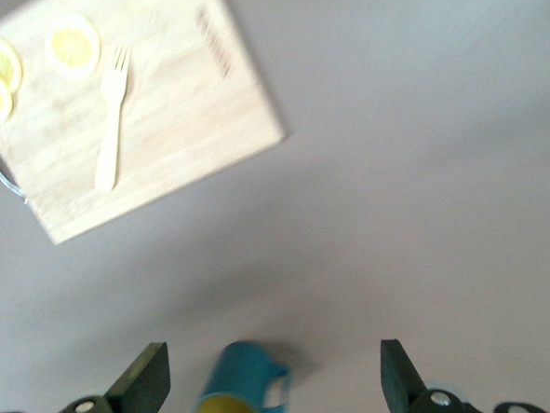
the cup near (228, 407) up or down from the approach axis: down
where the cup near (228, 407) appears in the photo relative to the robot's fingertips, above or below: below
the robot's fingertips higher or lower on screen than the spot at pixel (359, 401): higher
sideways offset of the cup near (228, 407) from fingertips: 7.3 centimeters left
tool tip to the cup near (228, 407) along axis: 24.4 centimeters
